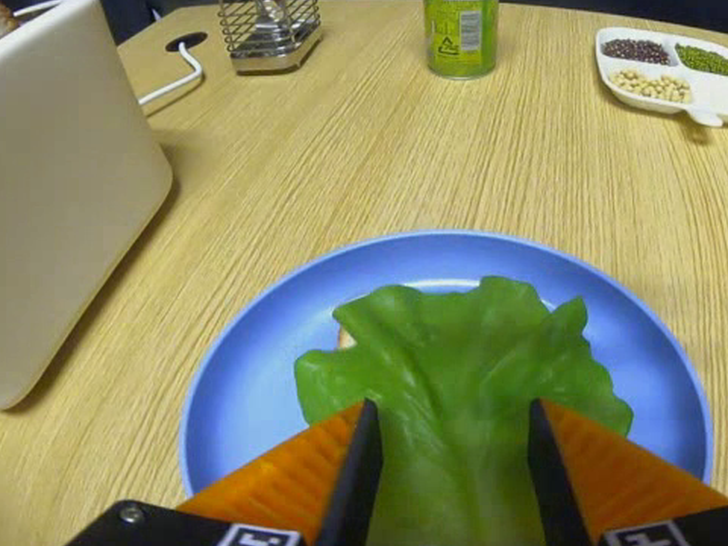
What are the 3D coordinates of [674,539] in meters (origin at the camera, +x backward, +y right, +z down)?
(-0.061, 0.048, 0.056)

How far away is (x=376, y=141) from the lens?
339 millimetres

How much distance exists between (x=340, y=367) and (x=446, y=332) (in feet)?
0.136

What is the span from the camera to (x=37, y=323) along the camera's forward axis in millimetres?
218

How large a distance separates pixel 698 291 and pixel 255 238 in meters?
0.249

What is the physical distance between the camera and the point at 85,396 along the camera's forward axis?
0.228 m

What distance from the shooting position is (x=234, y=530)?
8.0 centimetres

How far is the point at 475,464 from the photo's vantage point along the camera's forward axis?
14.3cm

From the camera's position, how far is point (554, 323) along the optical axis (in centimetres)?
17.9

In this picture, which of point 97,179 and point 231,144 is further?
point 231,144

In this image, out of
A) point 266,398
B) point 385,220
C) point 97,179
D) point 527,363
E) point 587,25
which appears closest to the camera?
point 527,363

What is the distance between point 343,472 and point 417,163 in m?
0.250

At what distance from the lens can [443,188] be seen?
29.8 cm

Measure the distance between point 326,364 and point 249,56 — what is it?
0.370m

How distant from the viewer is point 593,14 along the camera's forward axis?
0.469 metres

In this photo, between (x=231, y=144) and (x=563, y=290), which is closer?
(x=563, y=290)

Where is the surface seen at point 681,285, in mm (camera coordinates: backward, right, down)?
(-222, 164, 13)
